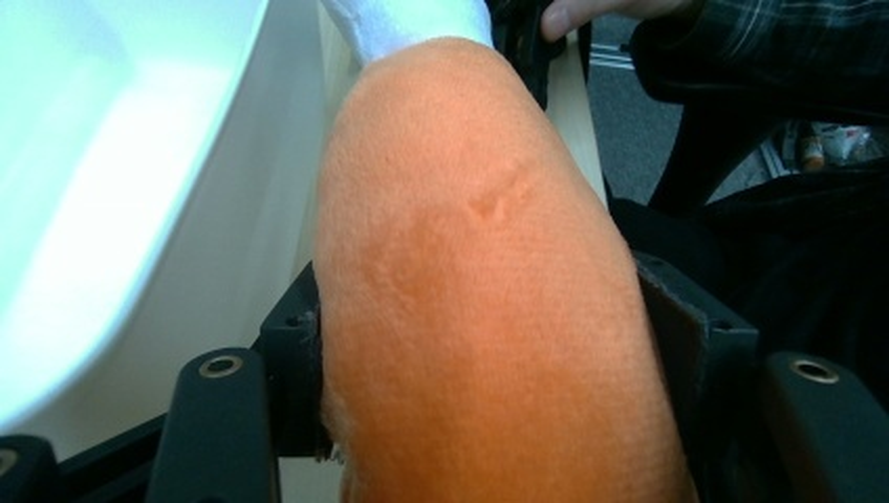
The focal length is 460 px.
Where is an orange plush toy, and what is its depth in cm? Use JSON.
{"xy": [483, 292], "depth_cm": 6.9}
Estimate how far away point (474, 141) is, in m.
0.082
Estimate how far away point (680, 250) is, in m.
0.383
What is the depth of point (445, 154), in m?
0.080
